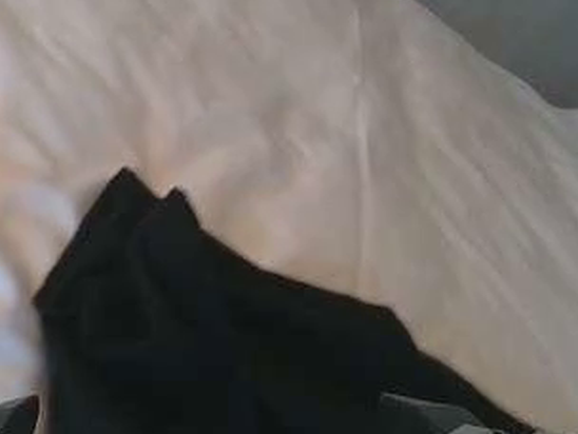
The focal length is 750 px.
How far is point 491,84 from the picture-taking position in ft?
4.429

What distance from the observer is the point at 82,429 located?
0.268 m

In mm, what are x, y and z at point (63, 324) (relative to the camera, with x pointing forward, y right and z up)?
(307, -95, -45)

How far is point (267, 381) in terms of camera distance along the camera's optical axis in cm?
32.8

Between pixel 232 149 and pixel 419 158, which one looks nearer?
pixel 232 149

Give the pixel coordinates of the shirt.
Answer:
(225, 345)

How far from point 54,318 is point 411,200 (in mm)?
435

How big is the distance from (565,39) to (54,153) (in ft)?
11.273

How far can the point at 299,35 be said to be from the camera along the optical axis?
0.851m

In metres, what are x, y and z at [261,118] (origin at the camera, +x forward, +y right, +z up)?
(0.622, -0.024, 0.080)

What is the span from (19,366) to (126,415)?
5.1cm

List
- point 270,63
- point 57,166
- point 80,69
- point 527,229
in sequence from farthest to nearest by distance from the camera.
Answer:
1. point 527,229
2. point 270,63
3. point 80,69
4. point 57,166

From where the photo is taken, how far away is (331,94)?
30.23 inches

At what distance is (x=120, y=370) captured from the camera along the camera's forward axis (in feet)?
0.949

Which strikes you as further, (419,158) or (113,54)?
(419,158)

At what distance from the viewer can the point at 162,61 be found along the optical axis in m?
0.574

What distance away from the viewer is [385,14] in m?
1.226

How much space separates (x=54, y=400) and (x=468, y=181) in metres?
0.645
